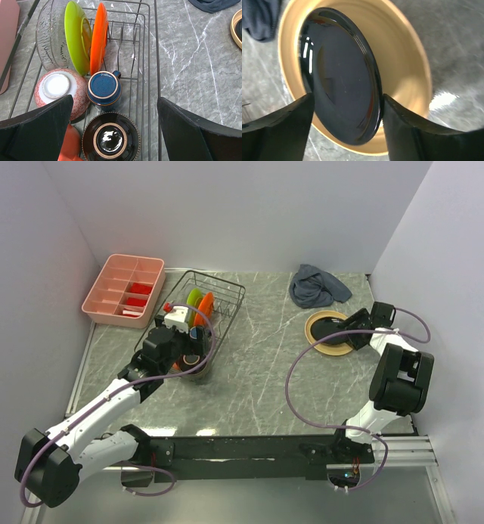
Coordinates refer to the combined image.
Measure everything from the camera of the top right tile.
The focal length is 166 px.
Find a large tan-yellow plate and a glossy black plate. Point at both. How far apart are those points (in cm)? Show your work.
Large tan-yellow plate: at (399, 60), depth ≈ 15.9 cm
Glossy black plate: at (336, 81), depth ≈ 16.6 cm
Difference in the image plane ≈ 6.5 cm
Depth difference = 16.6 − 15.9 = 0.7 cm
Straight-line distance = √(difference in the image plane² + depth difference²) = √(6.5² + 0.7²) = 6.5 cm
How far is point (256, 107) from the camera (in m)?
0.435
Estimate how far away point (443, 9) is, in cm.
12.8
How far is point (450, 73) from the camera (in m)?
0.142
